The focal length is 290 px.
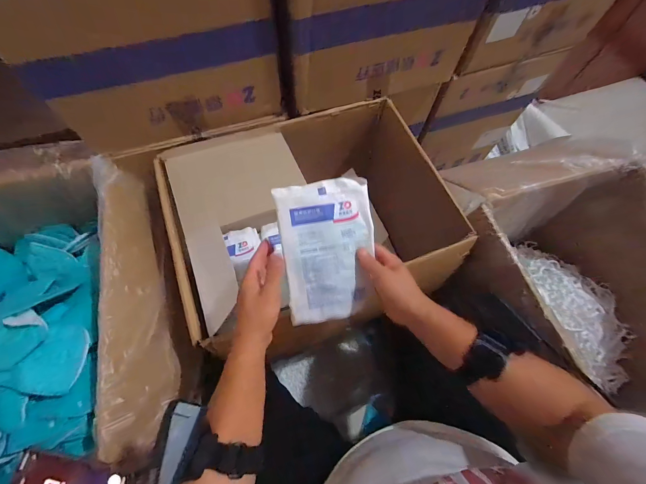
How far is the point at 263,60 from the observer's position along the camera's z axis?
0.543m

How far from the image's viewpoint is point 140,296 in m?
0.532

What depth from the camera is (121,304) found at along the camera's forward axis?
1.634ft

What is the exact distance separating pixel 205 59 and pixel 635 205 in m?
1.016

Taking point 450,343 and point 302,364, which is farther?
point 302,364

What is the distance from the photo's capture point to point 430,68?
0.685 meters

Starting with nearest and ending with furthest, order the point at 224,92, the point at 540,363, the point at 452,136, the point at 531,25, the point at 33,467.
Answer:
the point at 540,363, the point at 33,467, the point at 224,92, the point at 531,25, the point at 452,136

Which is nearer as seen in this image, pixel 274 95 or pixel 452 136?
pixel 274 95

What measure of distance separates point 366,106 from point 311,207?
1.456ft

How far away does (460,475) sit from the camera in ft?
0.853

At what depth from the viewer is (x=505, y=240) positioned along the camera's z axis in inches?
22.30

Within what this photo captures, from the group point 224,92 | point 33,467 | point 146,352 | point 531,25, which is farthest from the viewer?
point 531,25

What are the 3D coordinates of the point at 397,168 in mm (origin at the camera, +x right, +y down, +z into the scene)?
(192, -188, 738)

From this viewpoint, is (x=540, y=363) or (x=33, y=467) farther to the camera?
(x=33, y=467)

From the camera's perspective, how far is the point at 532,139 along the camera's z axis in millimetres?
1318

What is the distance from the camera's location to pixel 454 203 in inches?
23.86

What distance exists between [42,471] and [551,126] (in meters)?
1.854

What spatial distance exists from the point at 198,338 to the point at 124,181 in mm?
394

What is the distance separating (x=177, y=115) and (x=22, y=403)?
0.576 meters

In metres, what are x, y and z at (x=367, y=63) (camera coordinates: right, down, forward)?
(0.095, -0.384, 0.614)

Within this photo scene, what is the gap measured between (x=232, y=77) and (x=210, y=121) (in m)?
0.109

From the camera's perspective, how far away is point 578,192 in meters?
0.784

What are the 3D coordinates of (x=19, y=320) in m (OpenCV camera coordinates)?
(-0.530, 0.138, 0.500)
